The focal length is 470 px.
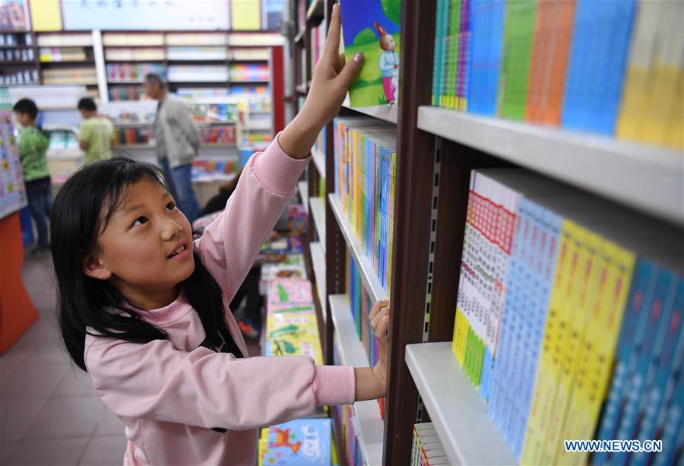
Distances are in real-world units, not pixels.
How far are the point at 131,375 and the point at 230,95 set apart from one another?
27.4ft

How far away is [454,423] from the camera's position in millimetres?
649

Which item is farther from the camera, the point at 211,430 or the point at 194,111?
the point at 194,111

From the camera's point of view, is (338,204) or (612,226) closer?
(612,226)

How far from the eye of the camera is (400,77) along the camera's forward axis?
28.6 inches

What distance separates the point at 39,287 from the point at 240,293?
2.14m

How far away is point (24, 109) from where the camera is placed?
175 inches

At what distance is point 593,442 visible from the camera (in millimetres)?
451

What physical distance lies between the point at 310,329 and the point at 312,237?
71 cm

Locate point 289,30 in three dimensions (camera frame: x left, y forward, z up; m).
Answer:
(0.42, 3.78, 1.62)

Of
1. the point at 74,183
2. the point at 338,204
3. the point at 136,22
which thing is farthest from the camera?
the point at 136,22

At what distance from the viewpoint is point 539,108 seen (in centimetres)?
46

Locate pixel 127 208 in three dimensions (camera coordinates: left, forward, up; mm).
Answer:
(439, 962, 50)

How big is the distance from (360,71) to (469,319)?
0.52 meters

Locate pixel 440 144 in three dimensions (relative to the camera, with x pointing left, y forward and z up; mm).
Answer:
(-156, 744, 139)

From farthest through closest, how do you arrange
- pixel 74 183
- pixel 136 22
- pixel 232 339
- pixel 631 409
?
pixel 136 22 → pixel 232 339 → pixel 74 183 → pixel 631 409

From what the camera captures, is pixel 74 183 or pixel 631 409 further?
pixel 74 183

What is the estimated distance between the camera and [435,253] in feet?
2.58

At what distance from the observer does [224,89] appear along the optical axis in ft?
28.7

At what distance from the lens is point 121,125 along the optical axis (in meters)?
5.82

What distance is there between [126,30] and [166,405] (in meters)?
9.15

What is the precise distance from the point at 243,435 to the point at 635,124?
1.13 metres

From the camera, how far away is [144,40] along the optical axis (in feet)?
27.6
